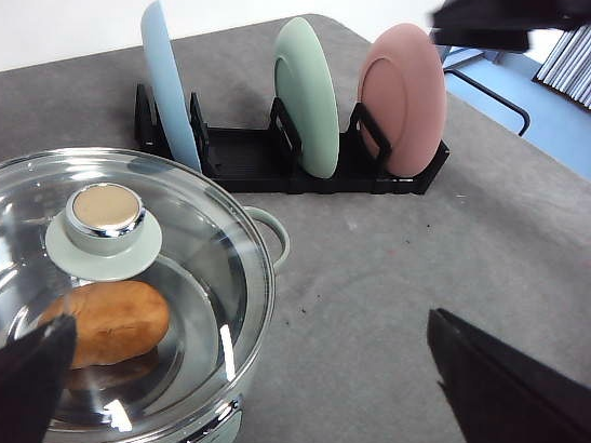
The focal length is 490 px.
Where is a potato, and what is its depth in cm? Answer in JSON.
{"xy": [121, 316], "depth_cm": 36.0}
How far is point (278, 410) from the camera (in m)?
0.437
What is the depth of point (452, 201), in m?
0.725
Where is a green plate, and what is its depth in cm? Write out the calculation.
Location: (304, 88)
Opposite edges: (289, 21), (323, 177)
Apparent size = sqrt((323 - 289)^2 + (177 - 21)^2) = 160 px
True size ≈ 19.5 cm
Depth = focal length * true size / apparent size = 490 * 19.5 / 160 = 59.7 cm
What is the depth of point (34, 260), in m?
0.400
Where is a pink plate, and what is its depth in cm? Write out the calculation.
Location: (402, 91)
Opposite edges: (381, 36), (432, 159)
Apparent size = sqrt((432 - 381)^2 + (159 - 36)^2) = 133 px
True size ≈ 17.4 cm
Depth = focal length * true size / apparent size = 490 * 17.4 / 133 = 64.1 cm
